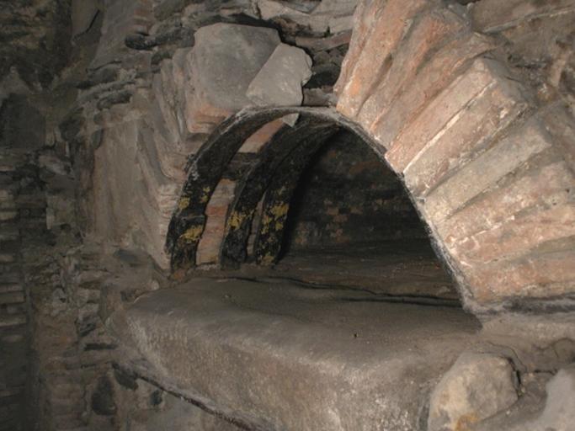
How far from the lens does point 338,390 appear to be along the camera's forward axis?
4.40 ft

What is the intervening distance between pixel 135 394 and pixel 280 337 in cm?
134

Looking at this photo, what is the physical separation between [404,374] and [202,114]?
1251mm

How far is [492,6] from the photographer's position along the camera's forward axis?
1.17m

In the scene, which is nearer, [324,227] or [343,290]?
[343,290]

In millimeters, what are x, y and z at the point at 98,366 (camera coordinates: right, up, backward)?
(-1088, -868, -2944)

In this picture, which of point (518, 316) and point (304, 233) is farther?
point (304, 233)

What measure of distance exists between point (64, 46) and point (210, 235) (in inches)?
67.9

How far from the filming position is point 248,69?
1.92 meters

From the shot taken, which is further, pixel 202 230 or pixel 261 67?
pixel 202 230

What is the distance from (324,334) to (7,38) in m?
2.93

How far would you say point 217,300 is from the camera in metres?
2.16

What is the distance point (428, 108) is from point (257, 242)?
1.56 meters

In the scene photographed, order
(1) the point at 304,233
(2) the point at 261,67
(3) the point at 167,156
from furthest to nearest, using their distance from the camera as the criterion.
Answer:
(1) the point at 304,233
(3) the point at 167,156
(2) the point at 261,67

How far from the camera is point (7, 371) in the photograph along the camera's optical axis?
133 inches

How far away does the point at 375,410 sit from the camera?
1282 mm

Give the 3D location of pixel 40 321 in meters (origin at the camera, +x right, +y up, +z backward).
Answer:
(-1.51, -0.65, -3.14)

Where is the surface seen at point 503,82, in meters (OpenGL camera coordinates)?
(0.47, 0.29, -1.13)

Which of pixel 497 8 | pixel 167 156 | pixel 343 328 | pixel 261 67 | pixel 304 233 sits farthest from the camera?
pixel 304 233

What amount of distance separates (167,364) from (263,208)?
2.95 feet

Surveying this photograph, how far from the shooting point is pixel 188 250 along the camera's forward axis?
2511 mm

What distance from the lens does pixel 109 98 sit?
263 cm

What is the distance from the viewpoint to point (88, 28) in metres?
3.08
